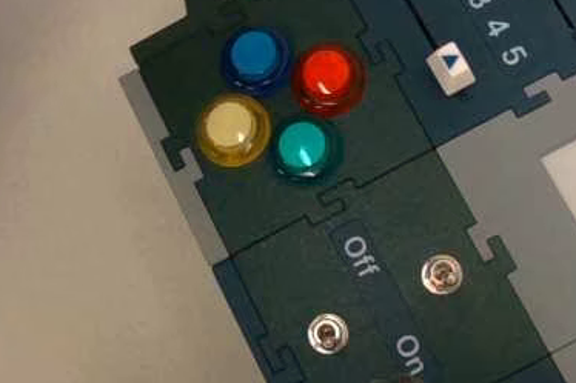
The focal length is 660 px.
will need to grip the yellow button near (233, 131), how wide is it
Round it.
3 cm
